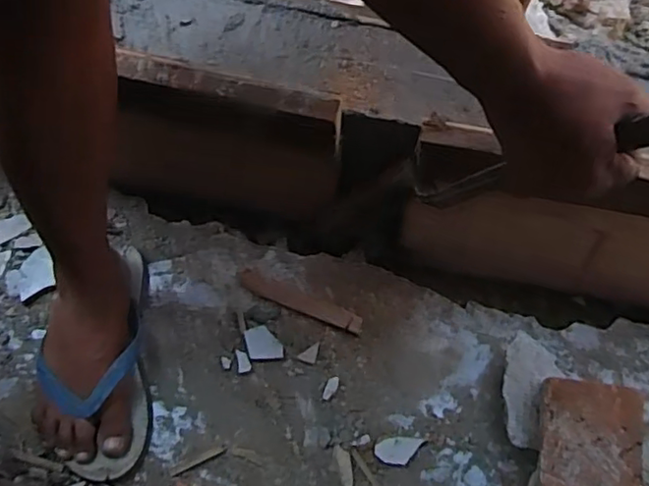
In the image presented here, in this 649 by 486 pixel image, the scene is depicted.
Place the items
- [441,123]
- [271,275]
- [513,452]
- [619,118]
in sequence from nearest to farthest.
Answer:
[619,118], [441,123], [513,452], [271,275]

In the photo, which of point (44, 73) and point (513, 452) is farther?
point (513, 452)

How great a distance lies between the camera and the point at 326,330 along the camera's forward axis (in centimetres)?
70.6

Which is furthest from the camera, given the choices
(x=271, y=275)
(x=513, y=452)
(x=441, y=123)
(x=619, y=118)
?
(x=271, y=275)

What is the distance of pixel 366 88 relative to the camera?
25.11 inches

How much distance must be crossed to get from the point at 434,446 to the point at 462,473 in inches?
1.55

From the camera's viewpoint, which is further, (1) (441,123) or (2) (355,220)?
(2) (355,220)

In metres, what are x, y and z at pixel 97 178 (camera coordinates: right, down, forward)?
(-0.200, -0.057, 0.538)

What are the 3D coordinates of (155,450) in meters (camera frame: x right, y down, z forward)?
(-0.176, 0.216, 0.633)

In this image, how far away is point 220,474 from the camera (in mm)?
624

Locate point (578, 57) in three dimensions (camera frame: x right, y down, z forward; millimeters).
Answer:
(147, -107, 353)

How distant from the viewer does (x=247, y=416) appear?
653 millimetres

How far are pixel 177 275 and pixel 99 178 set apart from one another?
21.2cm

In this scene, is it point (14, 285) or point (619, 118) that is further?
point (14, 285)

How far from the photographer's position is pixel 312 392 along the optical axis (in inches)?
26.37

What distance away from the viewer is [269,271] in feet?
2.421

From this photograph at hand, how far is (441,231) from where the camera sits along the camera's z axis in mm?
712

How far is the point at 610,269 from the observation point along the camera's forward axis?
740 millimetres

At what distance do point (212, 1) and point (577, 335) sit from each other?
1.880ft

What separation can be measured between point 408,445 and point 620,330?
0.302 m

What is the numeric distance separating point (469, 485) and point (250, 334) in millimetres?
285

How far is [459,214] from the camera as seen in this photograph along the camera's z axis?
0.656 m

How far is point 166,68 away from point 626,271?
0.576 meters
